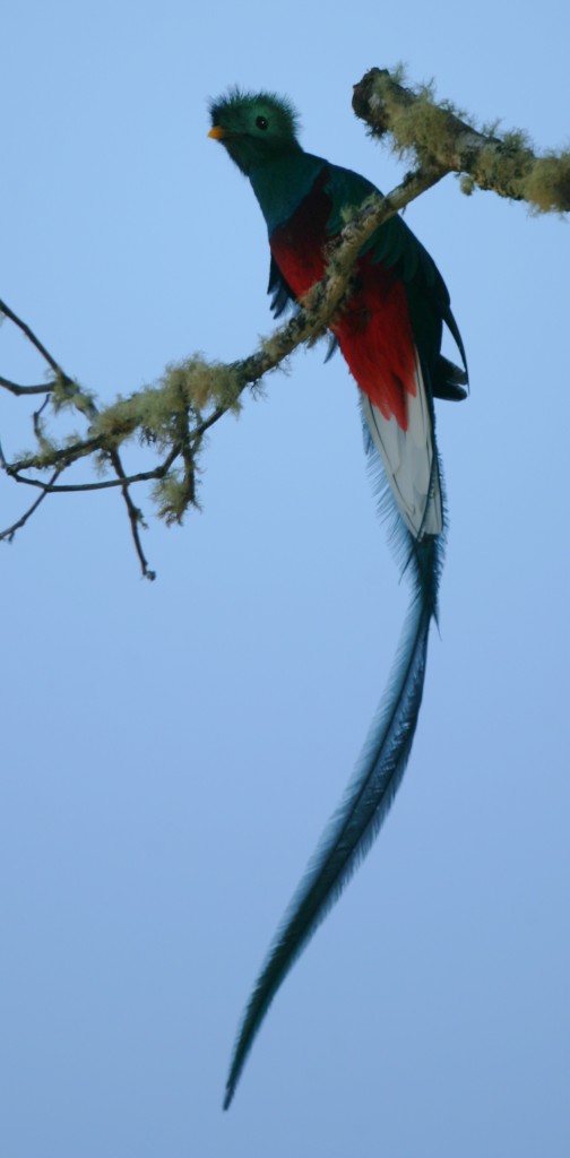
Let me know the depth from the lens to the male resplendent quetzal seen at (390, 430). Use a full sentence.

In camera coordinates, the male resplendent quetzal seen at (390, 430) has a depth of 60.2 inches.

